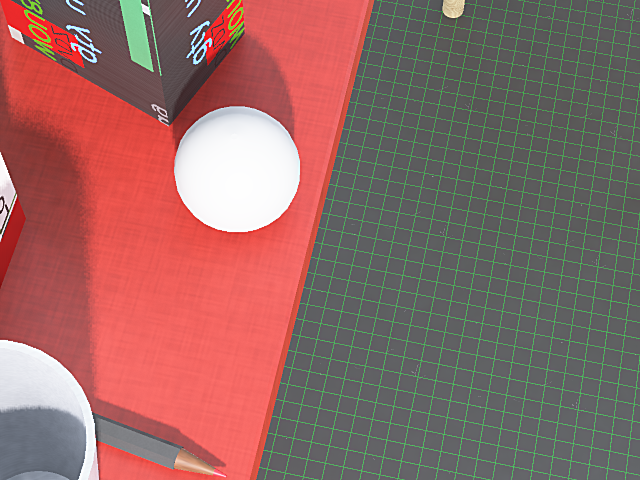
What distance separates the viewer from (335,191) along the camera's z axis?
5.588 ft

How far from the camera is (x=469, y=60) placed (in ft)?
5.887

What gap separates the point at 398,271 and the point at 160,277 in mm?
1043

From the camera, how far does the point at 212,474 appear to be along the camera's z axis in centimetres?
57.6

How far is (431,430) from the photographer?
1562mm

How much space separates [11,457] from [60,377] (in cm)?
9.4

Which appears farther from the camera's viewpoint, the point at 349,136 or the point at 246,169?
the point at 349,136

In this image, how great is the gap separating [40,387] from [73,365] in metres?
0.097

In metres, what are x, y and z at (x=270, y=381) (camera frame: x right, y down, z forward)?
(-0.022, 0.062, 0.603)

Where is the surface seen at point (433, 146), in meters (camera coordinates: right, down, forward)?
(0.144, -0.118, 1.734)

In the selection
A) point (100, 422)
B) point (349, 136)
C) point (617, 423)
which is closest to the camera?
point (100, 422)

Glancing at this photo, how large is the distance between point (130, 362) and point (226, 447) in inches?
2.31

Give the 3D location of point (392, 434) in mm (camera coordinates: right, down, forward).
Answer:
(83, 222, 1560)

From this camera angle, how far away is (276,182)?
1.959ft

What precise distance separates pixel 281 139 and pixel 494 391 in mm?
1030

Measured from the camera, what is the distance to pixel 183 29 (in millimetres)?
618

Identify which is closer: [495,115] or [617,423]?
[617,423]

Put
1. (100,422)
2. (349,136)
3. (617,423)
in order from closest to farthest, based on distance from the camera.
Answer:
(100,422)
(617,423)
(349,136)

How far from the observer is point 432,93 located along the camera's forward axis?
1.770m

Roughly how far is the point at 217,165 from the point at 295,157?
3.8 cm

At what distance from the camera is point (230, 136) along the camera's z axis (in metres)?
0.592

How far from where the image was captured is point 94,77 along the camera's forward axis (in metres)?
0.665

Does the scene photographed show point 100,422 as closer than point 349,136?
Yes
